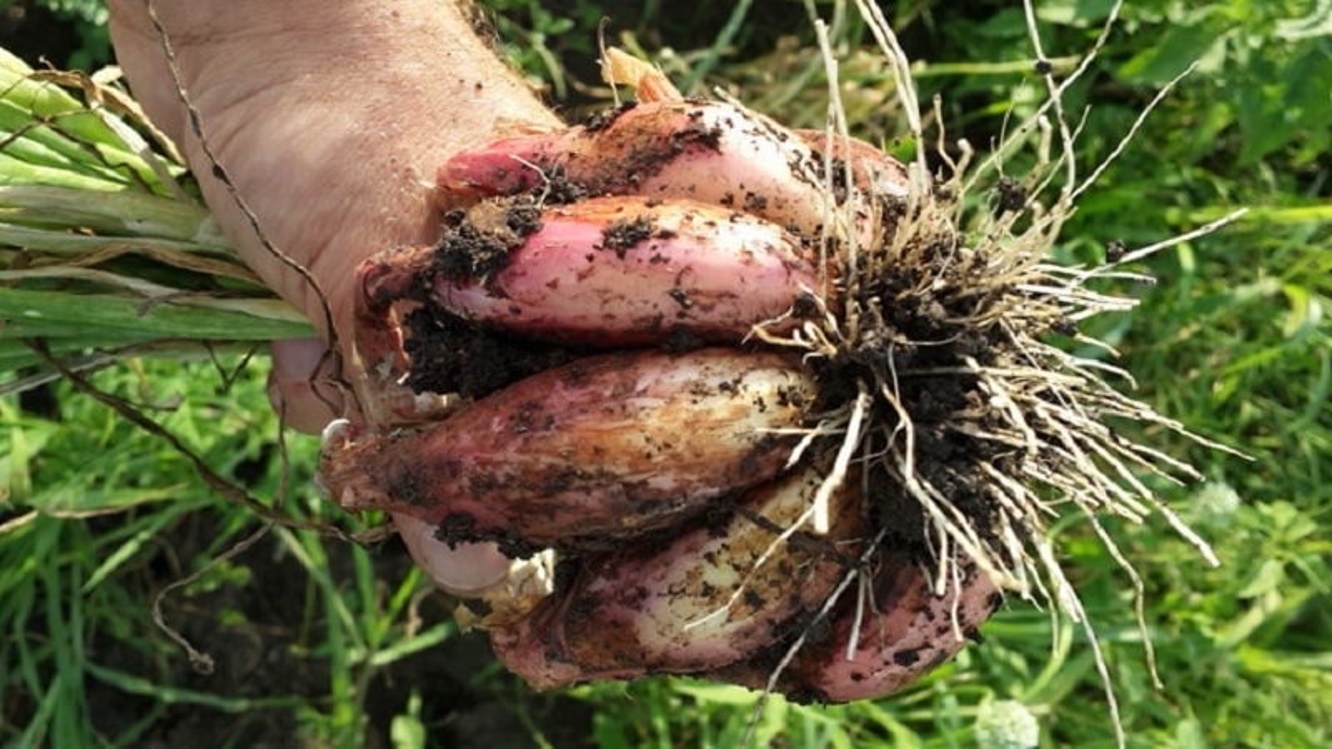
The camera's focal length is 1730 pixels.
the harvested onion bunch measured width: 9.8 cm
